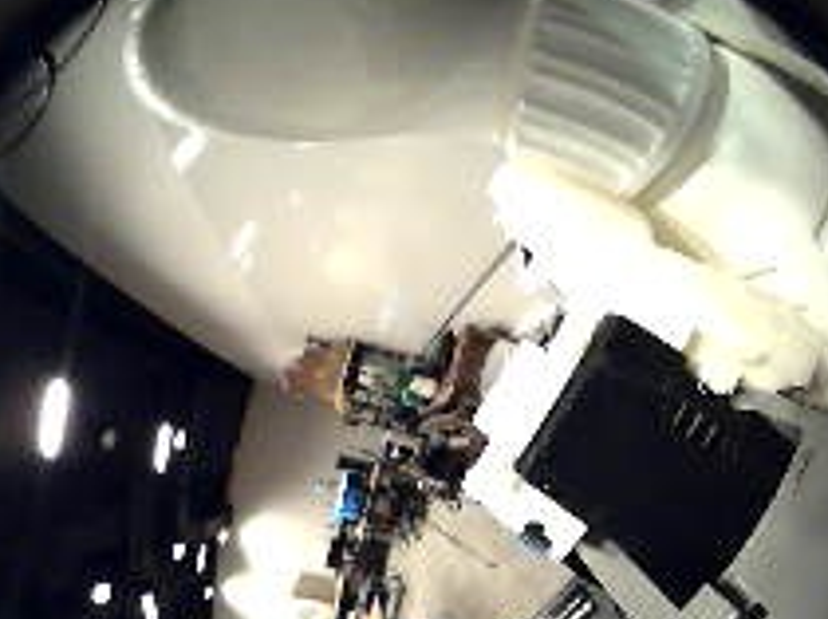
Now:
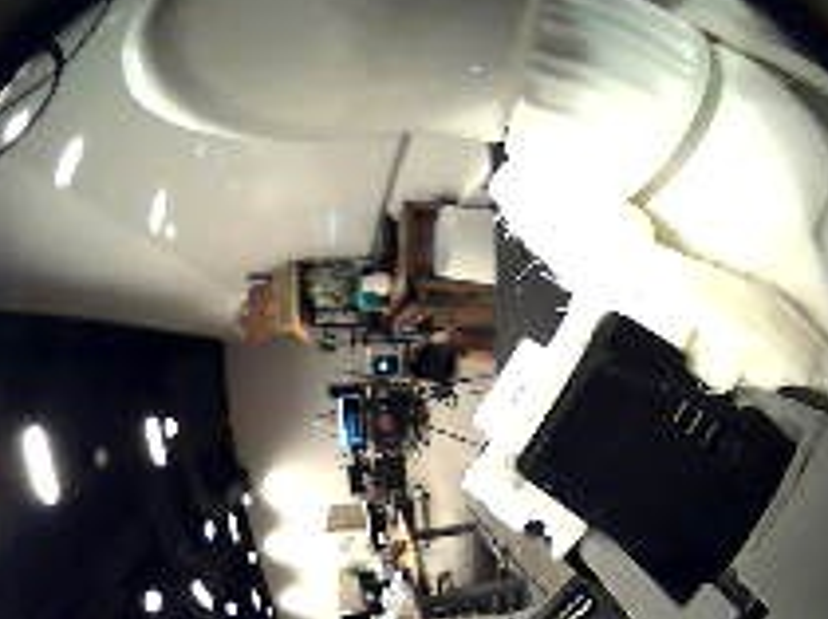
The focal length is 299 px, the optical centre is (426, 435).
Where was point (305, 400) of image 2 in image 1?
[314, 463]
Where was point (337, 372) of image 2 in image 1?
[351, 447]
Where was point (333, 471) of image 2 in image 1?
[317, 537]
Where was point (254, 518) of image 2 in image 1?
[224, 556]
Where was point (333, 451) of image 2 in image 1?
[323, 519]
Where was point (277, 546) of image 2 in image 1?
[237, 591]
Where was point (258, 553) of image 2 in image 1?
[215, 592]
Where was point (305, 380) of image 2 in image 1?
[321, 446]
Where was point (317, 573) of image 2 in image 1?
out of view
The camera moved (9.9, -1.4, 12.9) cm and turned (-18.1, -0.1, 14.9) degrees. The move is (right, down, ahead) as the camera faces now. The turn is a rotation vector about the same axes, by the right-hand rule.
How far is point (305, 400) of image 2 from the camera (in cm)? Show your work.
In image 1: (314, 463)
Lens distortion: small
With the camera's turn undone = (314, 463) rotated by (18.1, 0.1, -14.9) degrees = (313, 397)
Disparity in x = 313 − 305 = 8 px, too small to triangulate
Depth by eye ≈ 615.3 cm
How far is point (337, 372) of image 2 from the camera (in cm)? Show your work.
In image 1: (351, 447)
Lens distortion: small
With the camera's turn undone = (351, 447) rotated by (18.1, 0.1, -14.9) degrees = (343, 371)
Disparity in x = 343 − 337 = 6 px, too small to triangulate
Depth by eye ≈ 614.1 cm
